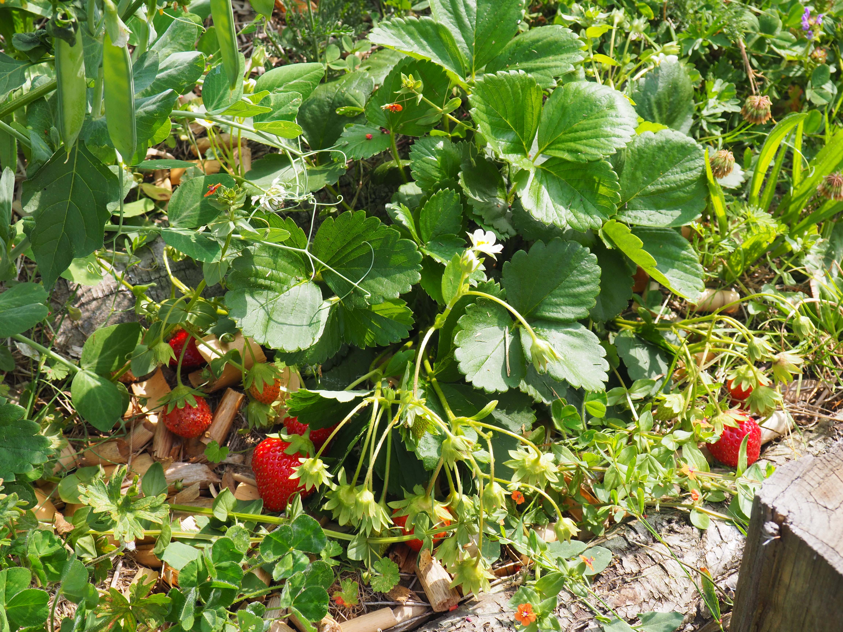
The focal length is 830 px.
- the pea leaf at pixel x=67, y=210 real width (cm): 4
- the pea leaf at pixel x=67, y=210 size along longest axis (cm): 7
- lens-to-pea leaf at pixel x=67, y=210 distance (cm): 40
